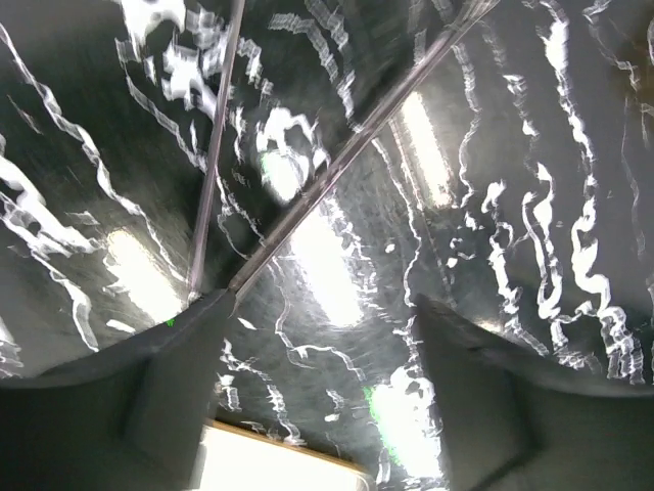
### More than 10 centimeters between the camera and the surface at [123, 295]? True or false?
True.

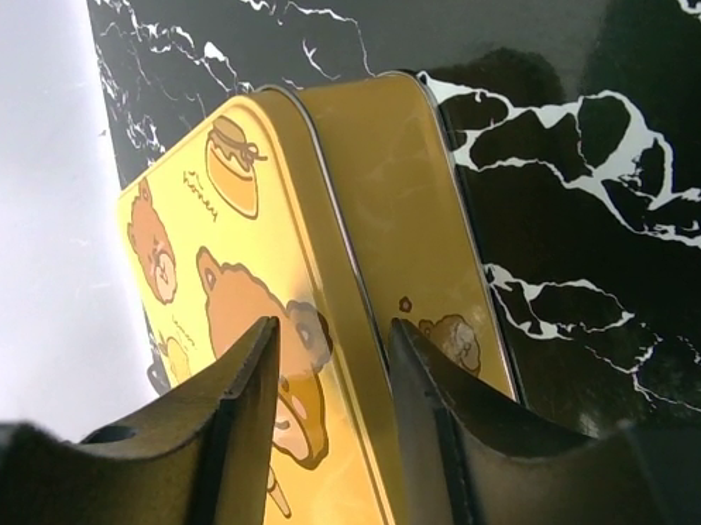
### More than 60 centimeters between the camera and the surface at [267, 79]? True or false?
False.

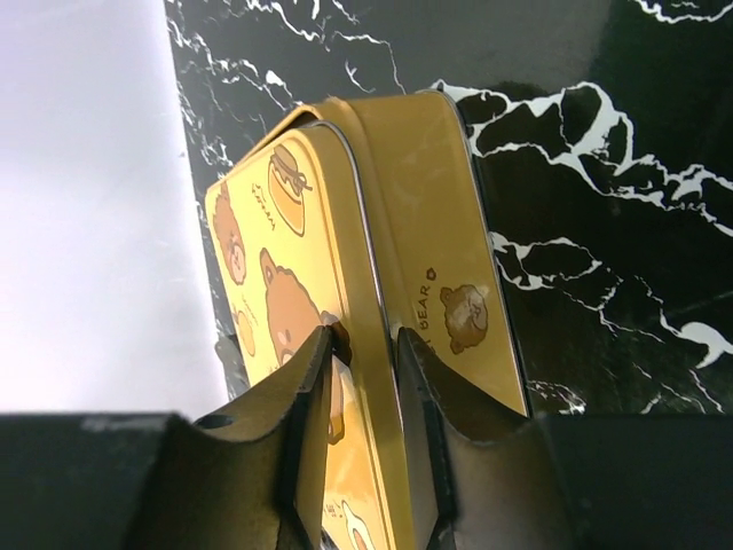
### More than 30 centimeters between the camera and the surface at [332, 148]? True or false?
False.

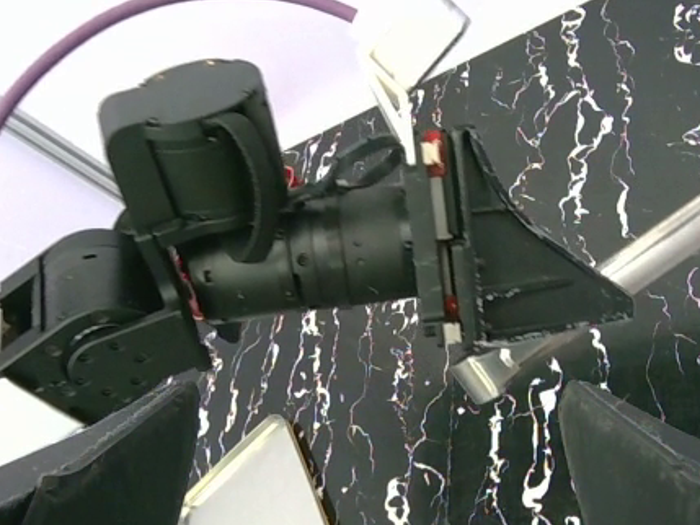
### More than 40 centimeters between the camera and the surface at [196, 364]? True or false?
False.

